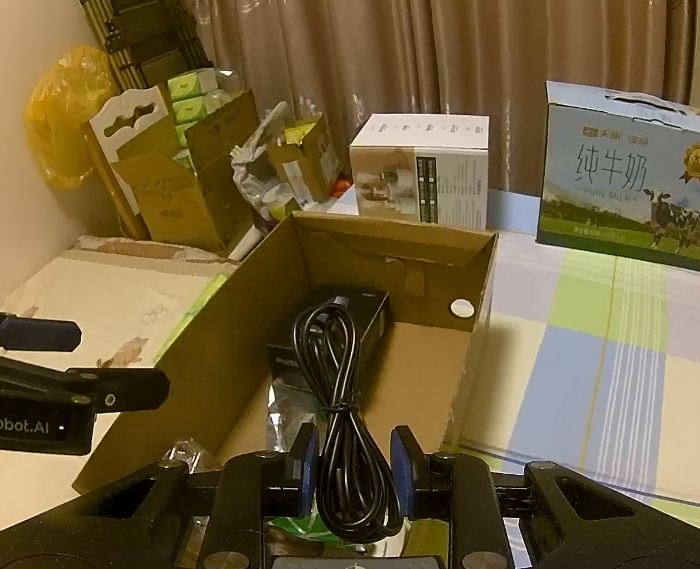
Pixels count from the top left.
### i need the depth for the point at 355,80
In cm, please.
152.3

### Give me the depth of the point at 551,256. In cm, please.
54.3

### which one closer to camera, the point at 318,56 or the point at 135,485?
point at 135,485

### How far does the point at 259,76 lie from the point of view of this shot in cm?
165.1

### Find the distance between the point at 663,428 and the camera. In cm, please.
32.6

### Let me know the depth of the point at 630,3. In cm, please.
91.1

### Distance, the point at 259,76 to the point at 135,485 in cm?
184.8

